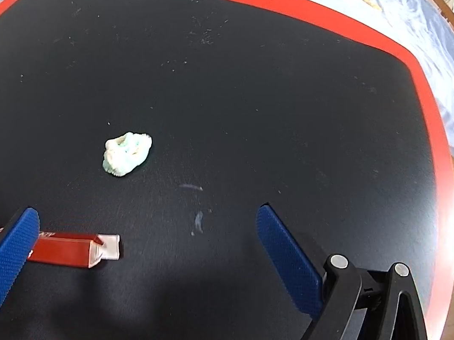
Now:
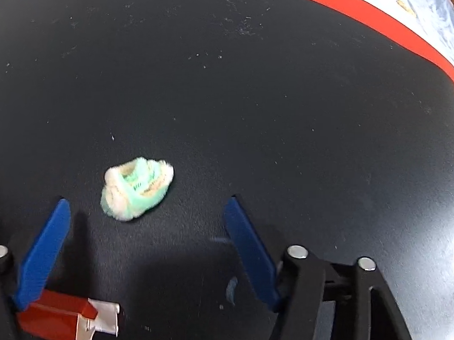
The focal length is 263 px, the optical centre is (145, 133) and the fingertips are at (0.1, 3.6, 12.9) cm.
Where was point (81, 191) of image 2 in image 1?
[87, 160]
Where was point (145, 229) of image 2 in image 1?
[135, 181]
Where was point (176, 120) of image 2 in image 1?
[153, 108]
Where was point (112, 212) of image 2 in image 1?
[111, 168]
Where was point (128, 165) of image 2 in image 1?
[120, 137]
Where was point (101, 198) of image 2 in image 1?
[103, 159]
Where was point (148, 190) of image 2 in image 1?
[135, 153]
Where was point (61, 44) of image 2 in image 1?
[64, 59]
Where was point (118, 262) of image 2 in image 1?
[116, 204]
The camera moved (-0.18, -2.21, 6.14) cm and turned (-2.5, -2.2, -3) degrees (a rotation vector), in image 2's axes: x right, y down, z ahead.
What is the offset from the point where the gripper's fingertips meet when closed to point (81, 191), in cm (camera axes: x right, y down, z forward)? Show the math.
In image 1: (87, 160)
Lens distortion: small
With the camera's turn undone = (87, 160) rotated by (2.5, 2.2, 3) degrees = (97, 146)
Disparity in y = 146 - 191 = -45 px
Pixels from centre = 146 - 133 = 13 px
Depth = (focal length * move down - pixels from centre * move ahead) / disparity = (263 * (-2.21) - 13 * 6.14) / (-45) = (-581.23 - 79.82) / (-45) = -661.05 / (-45) = 14.7 cm
Right of the camera: about -3.7 cm
Down from the camera: about 3.4 cm
Offset = (right, down, depth) - fingertips = (-3.7, 3.4, 14.7) - (0.1, 3.6, 12.9) = (-3.8, -0.2, 1.8) cm
If I closed now, would that point be between the fingertips? no
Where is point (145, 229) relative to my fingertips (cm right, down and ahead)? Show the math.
In image 1: (135, 181)
Lens distortion: small
With the camera's turn undone = (135, 181) rotated by (2.5, 2.2, 3) degrees = (143, 169)
Disparity in y = 169 - 229 = -60 px
Pixels from centre = 169 - 133 = 36 px
Depth = (focal length * move down - pixels from centre * move ahead) / disparity = (263 * (-2.21) - 36 * 6.14) / (-60) = (-581.23 - 221.04) / (-60) = -802.27 / (-60) = 13.4 cm
Right of the camera: about 0.0 cm
Down from the camera: about 5.1 cm
Offset = (right, down, depth) - fingertips = (0.0, 5.1, 13.4) - (0.1, 3.6, 12.9) = (-0.1, 1.5, 0.5) cm
If I closed now, would that point be between the fingertips? maybe
